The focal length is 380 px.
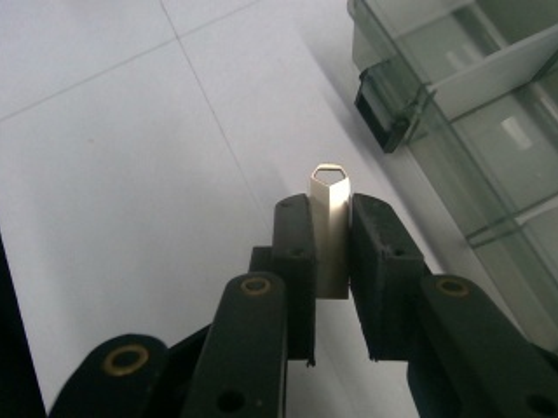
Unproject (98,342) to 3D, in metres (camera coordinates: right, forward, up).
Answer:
(-0.072, 0.154, -0.053)

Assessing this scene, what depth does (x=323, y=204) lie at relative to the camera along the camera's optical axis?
0.09m

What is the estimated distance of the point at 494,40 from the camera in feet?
0.53

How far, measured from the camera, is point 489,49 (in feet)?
0.53

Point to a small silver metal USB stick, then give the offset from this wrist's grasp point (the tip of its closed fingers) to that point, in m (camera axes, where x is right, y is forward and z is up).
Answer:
(328, 195), offset (-0.002, -0.021, 0.010)

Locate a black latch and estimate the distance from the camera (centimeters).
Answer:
(384,105), 13.4 centimeters

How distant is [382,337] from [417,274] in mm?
14

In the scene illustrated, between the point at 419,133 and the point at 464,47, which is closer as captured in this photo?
the point at 419,133

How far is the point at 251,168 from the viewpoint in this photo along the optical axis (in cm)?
16.4

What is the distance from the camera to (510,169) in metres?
0.15

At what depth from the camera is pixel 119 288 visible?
158 mm

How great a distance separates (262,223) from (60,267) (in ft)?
0.29

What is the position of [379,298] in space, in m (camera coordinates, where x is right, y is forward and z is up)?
(0.019, 0.071, -0.017)

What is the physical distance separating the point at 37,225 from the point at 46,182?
0.02 m

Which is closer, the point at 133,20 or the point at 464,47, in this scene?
the point at 464,47

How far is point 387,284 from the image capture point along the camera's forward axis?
7.0cm

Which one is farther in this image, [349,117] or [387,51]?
[349,117]

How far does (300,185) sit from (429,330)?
104mm

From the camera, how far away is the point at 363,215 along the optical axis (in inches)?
3.29
